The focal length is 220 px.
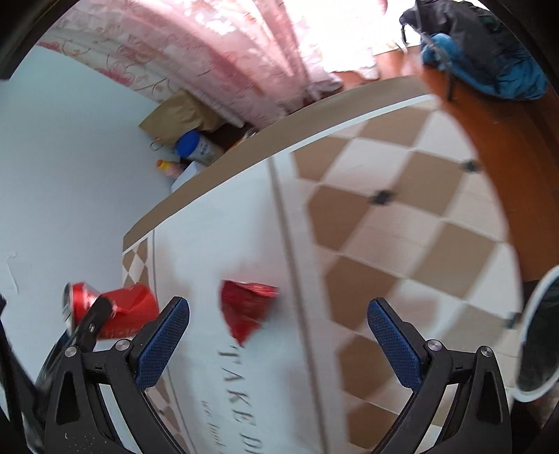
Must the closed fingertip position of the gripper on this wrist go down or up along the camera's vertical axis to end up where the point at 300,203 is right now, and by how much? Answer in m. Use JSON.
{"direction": "up", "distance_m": 0.063}

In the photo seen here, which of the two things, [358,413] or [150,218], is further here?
[150,218]

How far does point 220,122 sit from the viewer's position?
2.717ft

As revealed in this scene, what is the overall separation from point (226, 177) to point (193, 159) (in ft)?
2.352

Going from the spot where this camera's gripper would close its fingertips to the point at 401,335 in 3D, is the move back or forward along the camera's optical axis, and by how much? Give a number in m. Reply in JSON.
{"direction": "back", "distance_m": 0.057}

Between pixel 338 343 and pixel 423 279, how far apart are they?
0.073m

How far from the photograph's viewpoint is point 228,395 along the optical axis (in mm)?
175

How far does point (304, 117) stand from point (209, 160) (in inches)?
30.12

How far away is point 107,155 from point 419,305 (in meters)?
0.954

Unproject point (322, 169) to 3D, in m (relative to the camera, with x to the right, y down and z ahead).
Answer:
(0.037, -0.055, 0.166)

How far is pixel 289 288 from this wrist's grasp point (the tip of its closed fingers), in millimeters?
36

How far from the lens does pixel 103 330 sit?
0.433ft

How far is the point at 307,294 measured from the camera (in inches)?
6.14

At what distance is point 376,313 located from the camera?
0.321 ft

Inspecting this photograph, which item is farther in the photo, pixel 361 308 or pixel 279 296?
pixel 279 296

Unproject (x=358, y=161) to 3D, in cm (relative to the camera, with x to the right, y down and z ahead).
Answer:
(6.3, -5.9, 15.1)

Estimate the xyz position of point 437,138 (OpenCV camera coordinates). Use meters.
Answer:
(0.123, -0.076, 0.119)

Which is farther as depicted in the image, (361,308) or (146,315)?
(146,315)

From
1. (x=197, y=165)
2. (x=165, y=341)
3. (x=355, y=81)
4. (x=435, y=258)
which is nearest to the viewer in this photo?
(x=165, y=341)

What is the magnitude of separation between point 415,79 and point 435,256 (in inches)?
6.50

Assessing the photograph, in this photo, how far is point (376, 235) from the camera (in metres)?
0.137

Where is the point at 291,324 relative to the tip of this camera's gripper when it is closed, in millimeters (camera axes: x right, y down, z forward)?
(10, 31, 28)

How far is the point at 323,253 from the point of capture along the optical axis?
0.155 m

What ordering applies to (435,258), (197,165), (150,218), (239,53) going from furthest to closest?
(197,165) → (239,53) → (150,218) → (435,258)

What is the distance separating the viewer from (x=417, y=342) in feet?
0.217

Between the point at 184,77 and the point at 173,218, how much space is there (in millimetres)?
488

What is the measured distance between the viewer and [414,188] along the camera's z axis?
126 mm
